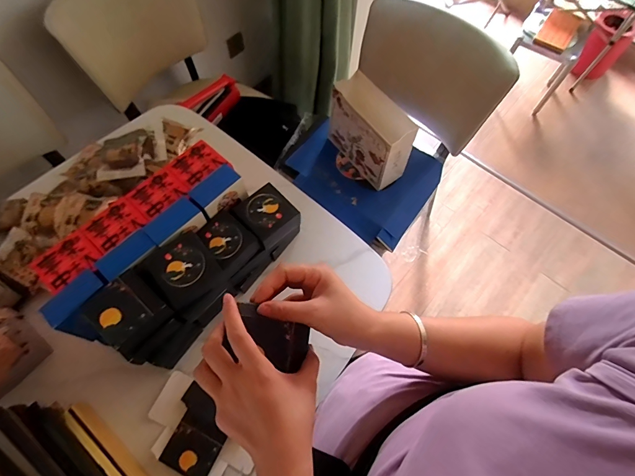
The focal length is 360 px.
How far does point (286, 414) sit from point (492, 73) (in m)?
0.980

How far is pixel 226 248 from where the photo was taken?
1.939ft

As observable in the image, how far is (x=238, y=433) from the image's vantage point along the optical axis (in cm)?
32.8

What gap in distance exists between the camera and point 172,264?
533mm

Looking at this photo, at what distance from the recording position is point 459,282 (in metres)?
1.446

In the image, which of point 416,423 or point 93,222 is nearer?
point 416,423

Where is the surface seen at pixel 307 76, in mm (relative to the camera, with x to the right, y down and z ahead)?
(-41, -683, 1502)

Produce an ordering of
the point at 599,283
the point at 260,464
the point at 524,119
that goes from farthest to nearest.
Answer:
the point at 524,119 > the point at 599,283 > the point at 260,464

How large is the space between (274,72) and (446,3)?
1.245 m

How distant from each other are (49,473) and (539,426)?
1.914ft

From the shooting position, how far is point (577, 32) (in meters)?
1.553

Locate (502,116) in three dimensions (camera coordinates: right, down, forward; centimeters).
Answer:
(91.7, -60.4, 176.0)

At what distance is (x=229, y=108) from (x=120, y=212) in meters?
0.760

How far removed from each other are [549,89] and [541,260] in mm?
897

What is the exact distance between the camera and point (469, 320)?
0.408 metres

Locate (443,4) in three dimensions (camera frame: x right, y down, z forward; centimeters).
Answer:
(74.4, -137.6, 209.4)

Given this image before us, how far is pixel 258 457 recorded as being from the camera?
322 millimetres

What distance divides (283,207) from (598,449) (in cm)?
50.7

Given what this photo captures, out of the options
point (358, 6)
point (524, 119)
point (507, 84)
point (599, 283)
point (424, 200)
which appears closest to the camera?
point (507, 84)

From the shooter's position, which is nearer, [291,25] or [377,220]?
[377,220]

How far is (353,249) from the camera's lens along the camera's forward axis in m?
0.742

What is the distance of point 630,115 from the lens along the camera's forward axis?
1.738 m
